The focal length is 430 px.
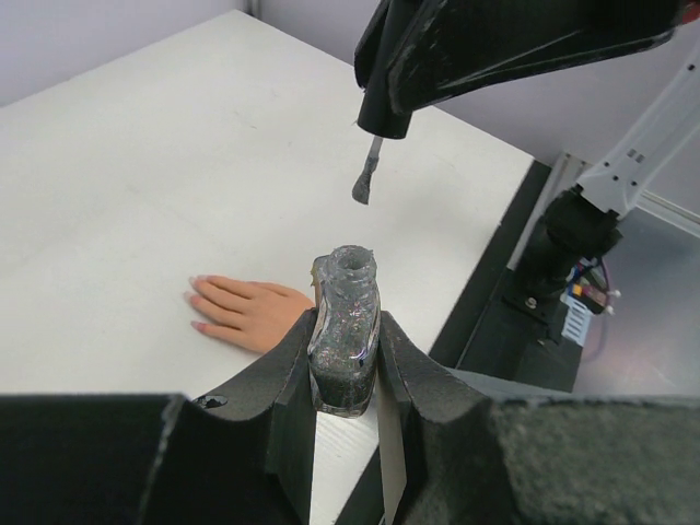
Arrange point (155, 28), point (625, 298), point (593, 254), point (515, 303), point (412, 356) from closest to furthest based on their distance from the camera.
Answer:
point (412, 356)
point (593, 254)
point (515, 303)
point (625, 298)
point (155, 28)

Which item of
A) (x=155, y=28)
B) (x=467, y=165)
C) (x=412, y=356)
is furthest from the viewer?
(x=155, y=28)

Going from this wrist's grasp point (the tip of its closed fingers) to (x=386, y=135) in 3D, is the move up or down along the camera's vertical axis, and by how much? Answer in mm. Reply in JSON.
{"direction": "up", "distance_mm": 54}

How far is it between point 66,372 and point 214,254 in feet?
0.66

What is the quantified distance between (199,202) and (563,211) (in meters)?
0.46

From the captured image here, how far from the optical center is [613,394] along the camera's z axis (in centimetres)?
51.6

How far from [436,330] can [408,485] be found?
0.47 meters

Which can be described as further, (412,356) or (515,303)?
(515,303)

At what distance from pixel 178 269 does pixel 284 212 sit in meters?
0.16

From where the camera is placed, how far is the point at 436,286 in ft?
1.86

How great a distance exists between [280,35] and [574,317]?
0.76 meters

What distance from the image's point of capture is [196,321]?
1.563 ft

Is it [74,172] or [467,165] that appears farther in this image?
[467,165]

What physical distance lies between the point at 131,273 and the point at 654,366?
662 mm

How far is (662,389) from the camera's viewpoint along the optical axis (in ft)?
1.74

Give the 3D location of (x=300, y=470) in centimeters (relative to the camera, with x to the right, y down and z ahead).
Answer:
(-1.2, 4.5, 9.6)

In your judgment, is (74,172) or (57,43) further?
(57,43)

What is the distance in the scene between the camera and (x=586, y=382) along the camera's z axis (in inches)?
20.45

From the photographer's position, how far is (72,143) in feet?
1.97

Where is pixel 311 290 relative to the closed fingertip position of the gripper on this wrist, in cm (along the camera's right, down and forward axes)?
(-4.8, 0.8, 37.8)

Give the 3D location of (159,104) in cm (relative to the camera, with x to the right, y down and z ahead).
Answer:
(-30.9, -26.5, 68.3)

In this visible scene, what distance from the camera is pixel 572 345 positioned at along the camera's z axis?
0.54 meters

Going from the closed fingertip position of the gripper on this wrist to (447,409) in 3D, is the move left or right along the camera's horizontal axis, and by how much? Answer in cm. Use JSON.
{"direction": "right", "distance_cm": 1.7}

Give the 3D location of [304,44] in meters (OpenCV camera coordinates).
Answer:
(-0.096, -0.457, 0.865)

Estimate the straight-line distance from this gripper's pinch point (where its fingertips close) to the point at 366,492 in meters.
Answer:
0.33

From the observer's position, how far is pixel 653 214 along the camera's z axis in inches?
28.99

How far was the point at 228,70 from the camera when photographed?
2.527 feet
